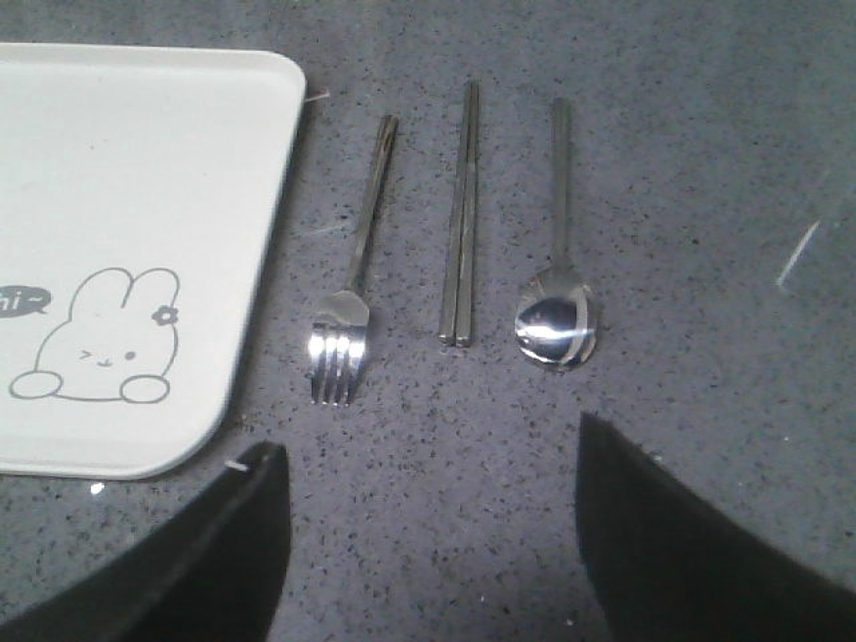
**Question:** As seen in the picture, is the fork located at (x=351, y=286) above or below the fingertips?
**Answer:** Above

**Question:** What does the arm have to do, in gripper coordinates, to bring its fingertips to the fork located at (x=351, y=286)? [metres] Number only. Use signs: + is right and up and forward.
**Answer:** -0.039, -0.029, +0.193

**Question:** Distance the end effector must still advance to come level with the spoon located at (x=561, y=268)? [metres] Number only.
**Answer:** 0.201

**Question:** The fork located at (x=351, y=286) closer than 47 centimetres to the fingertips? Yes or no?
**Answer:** Yes

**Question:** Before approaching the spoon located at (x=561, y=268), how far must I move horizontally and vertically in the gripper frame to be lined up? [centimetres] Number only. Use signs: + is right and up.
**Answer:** +6.1, -2.2

